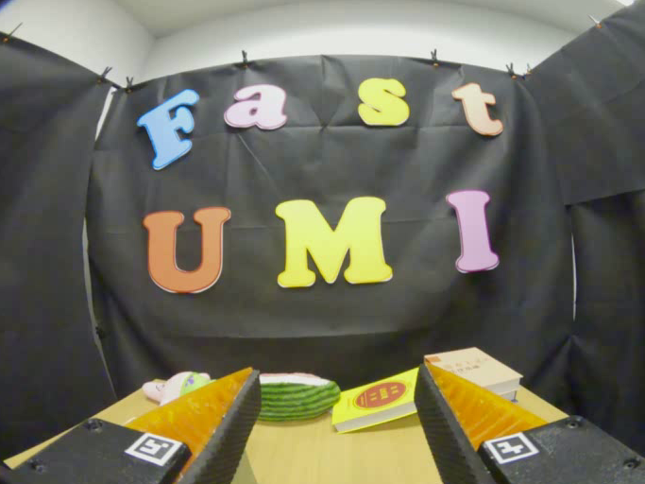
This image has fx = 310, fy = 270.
Q1. Which is closest to the camera between the spot at pixel 96,153 and the spot at pixel 497,368?
A1. spot at pixel 497,368

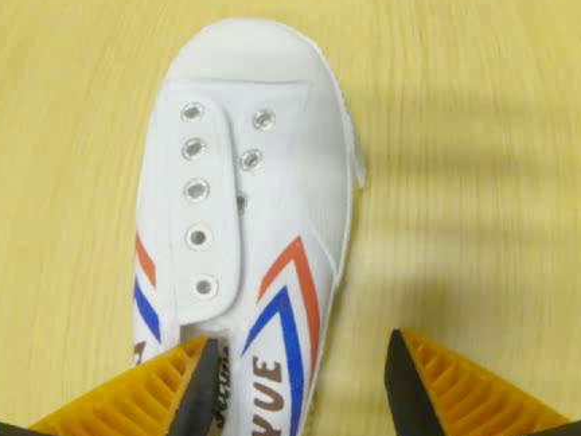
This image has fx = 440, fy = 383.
Q2. Which is closest to the camera between the spot at pixel 194,260 and the spot at pixel 96,26?
A2. spot at pixel 194,260

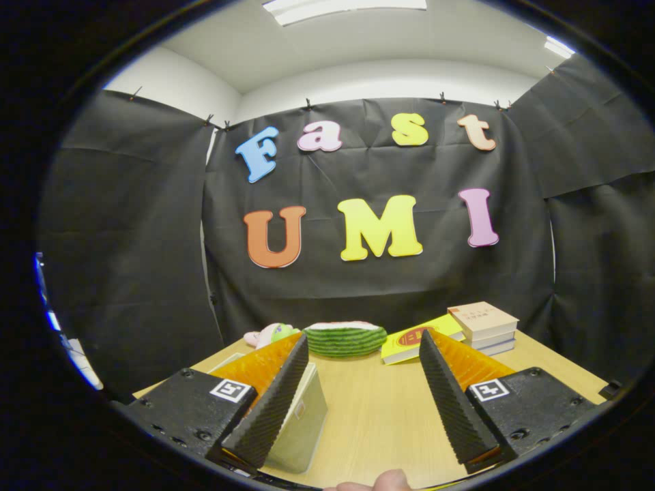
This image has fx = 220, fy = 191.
Q3. Which is closest to the camera between the spot at pixel 438,140 and the spot at pixel 322,354?
A3. spot at pixel 322,354

